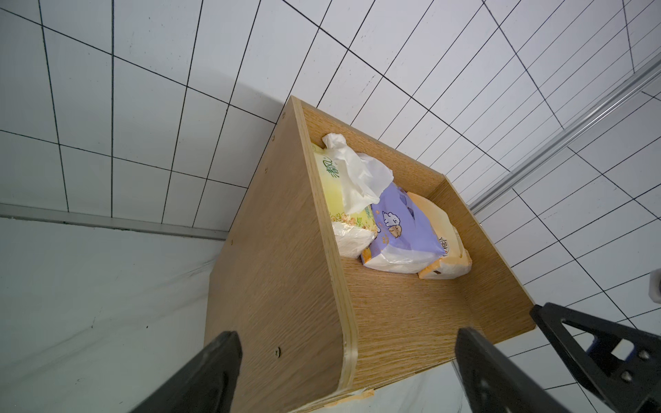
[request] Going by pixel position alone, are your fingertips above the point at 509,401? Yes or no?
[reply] Yes.
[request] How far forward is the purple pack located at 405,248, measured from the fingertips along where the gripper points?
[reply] About 155 millimeters along the axis.
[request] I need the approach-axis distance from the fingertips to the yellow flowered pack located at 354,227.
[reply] Roughly 137 millimeters.
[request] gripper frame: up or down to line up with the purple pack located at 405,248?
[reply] In the gripper's own frame, pointing straight at the purple pack located at 405,248 requires the gripper to move down.
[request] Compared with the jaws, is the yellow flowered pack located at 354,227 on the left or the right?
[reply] Going by the photo, right.
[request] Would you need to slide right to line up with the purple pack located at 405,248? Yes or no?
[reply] yes
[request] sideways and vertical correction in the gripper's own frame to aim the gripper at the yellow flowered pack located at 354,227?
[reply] The gripper should go 16 millimeters to the right and 35 millimeters down.
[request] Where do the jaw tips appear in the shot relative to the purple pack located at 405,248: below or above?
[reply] In the shot, the jaw tips are below the purple pack located at 405,248.
